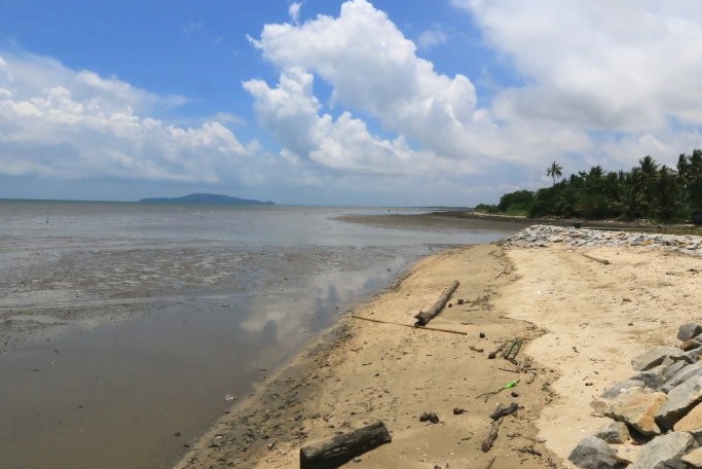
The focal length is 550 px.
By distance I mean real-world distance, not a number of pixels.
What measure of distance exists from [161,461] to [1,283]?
16.1 meters

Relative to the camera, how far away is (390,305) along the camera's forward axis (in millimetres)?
15277

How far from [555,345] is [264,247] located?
28255mm

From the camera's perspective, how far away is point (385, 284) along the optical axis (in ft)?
68.5

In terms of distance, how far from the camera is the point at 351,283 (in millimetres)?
20907

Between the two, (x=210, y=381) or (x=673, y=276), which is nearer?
(x=210, y=381)

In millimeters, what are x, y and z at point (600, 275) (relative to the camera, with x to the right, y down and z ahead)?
(7897, 1306, 16473)

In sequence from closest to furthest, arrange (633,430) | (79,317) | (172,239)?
(633,430) → (79,317) → (172,239)

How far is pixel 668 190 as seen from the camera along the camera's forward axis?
207ft

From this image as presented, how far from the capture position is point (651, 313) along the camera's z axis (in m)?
10.6

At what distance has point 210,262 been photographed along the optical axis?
1058 inches

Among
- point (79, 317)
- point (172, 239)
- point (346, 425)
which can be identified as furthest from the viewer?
point (172, 239)

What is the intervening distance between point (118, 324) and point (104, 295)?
169 inches

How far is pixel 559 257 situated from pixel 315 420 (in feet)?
61.6

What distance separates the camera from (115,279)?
21204mm

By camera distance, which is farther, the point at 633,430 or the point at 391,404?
the point at 391,404

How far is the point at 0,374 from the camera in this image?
10306mm

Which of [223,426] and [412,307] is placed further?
[412,307]

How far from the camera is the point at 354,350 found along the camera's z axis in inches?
433

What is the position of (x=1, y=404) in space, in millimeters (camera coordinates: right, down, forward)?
(-5031, 2493, 8964)

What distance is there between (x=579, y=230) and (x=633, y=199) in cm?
3686

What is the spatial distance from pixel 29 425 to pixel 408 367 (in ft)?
17.6

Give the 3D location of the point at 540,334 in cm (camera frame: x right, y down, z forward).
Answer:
(361, 192, 1011)
